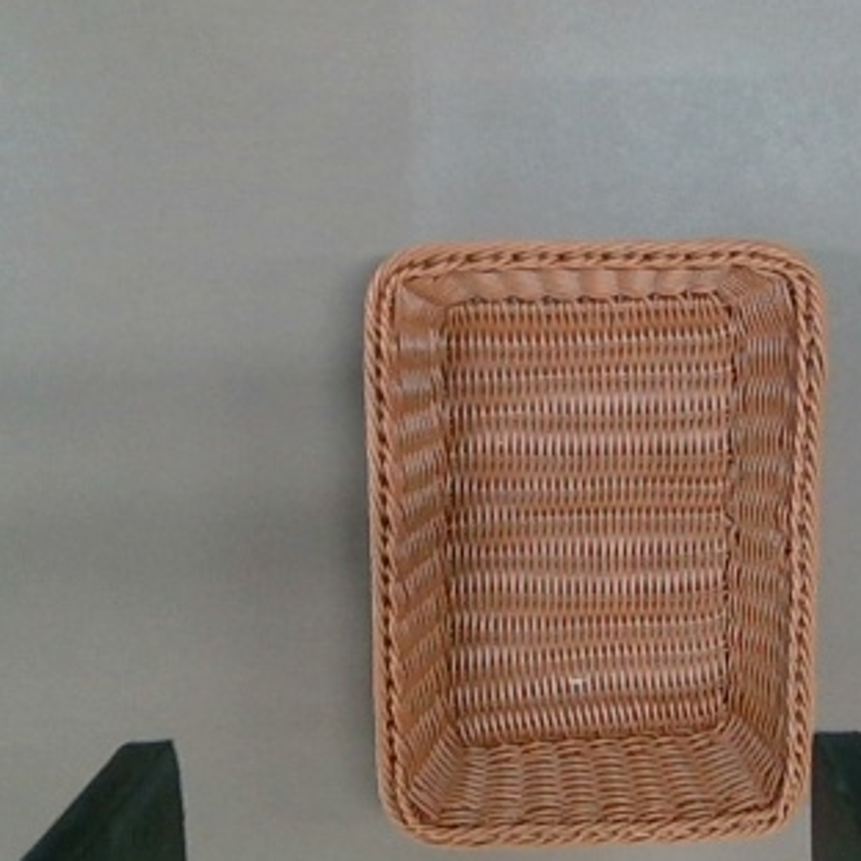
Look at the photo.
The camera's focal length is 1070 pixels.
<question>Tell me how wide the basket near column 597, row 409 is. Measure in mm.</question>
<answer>241 mm, roughly.</answer>
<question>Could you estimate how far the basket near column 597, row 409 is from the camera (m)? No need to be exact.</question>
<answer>I'd estimate 0.63 m.</answer>
